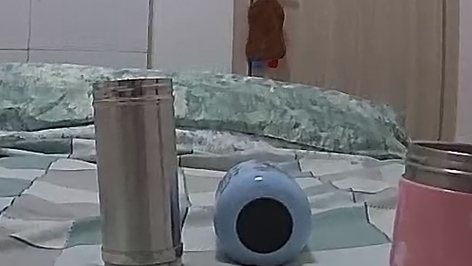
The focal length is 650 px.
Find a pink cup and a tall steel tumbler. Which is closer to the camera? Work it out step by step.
Pink cup: pixel (468, 203), depth: about 28.1 cm
Tall steel tumbler: pixel (134, 112), depth: about 46.6 cm
Compare the depths: 28.1 < 46.6
Closer to the camera: pink cup
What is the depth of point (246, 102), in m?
1.130
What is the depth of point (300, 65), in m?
2.236
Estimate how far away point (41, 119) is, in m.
1.079
